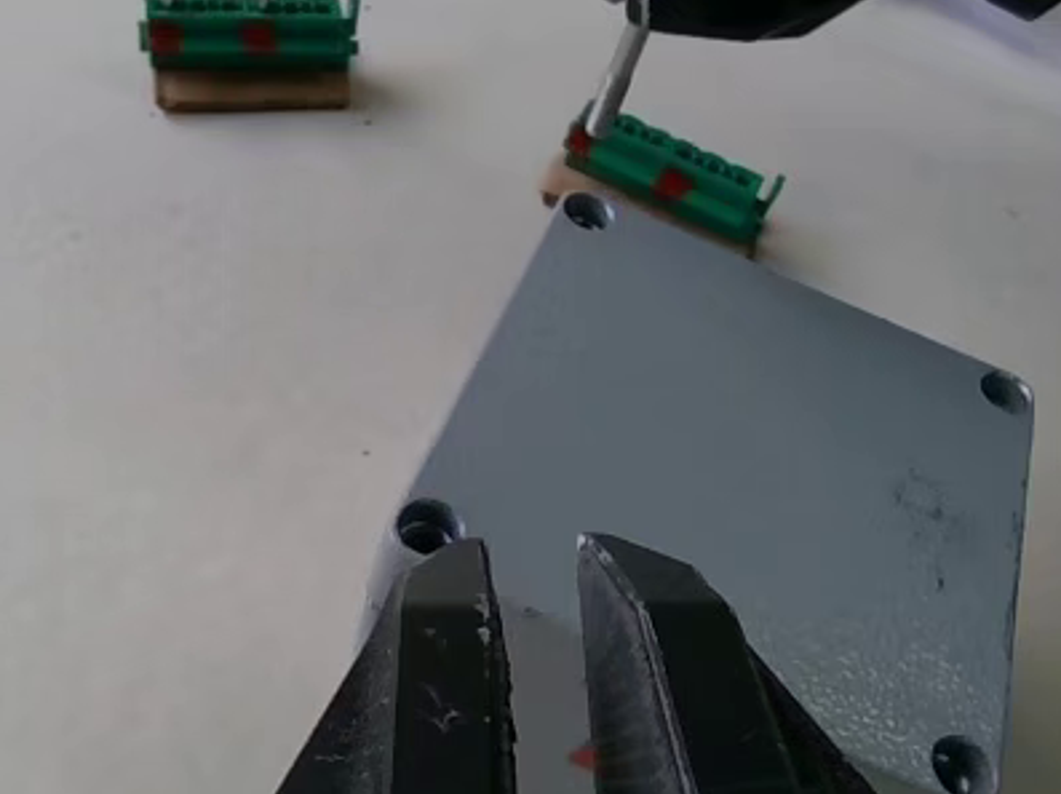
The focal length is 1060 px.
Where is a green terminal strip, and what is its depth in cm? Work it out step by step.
Position in the image: (712, 193)
Opposite edges: (570, 134), (766, 213)
Size in pixels = sqrt((766 - 570)^2 + (213 - 134)^2) = 211 px
Actual size: about 4.8 cm
Distance = focal length * actual size / size in pixels = 1060 * 4.8 / 211 = 24.1 cm
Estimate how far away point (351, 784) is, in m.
0.067
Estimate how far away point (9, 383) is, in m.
0.191
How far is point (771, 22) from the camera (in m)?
0.152
